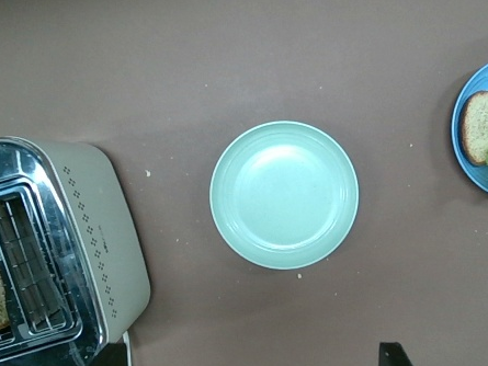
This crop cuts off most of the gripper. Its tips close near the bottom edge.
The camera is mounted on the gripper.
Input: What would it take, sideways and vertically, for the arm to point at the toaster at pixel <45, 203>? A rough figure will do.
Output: 217 mm left, 29 mm up.
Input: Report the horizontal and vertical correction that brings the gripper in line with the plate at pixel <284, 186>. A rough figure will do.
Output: 13 mm right, 31 mm up.
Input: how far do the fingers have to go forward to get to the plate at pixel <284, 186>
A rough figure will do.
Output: 426 mm.
